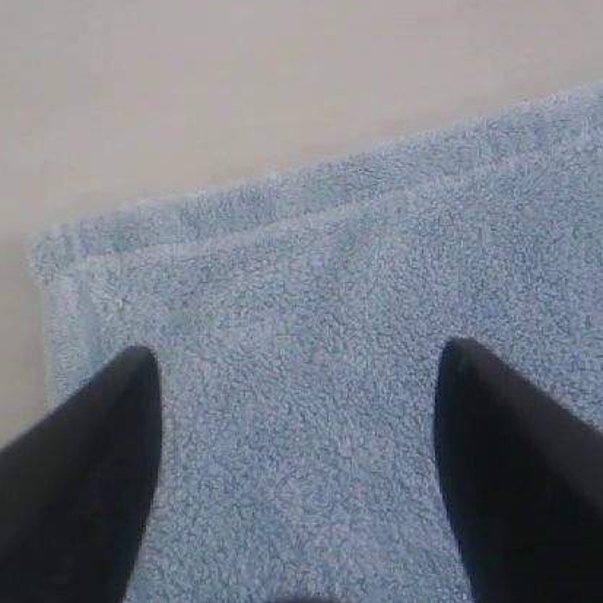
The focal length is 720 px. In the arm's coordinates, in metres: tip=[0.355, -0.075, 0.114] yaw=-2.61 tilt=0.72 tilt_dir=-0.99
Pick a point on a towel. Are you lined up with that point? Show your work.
Towel: pixel (578, 231)
Where the gripper would land if lowered vertically: (321, 469)
Error right in the picture: about 0.097 m
Error up in the picture: about 0.084 m
Picture right, in the arm's axes = (cos(yaw), sin(yaw)) = (cos(-2.61), sin(-2.61)) = (-0.862, -0.507)
Picture up, in the arm's axes = (-sin(yaw), cos(yaw)) = (0.507, -0.862)
Move = error right * picture right + error up * picture up = 0.097 * (-0.862, -0.507) + 0.084 * (0.507, -0.862) = (-0.041, -0.122) m
Goal = tip + move = (0.355, -0.075) + (-0.041, -0.122) = (0.314, -0.197) m
Length of the move = sqrt((-0.041)^2 + (-0.122)^2) = 0.129 m
Lined up (within 0.02 m)? 0.129 >= 0.02, so no
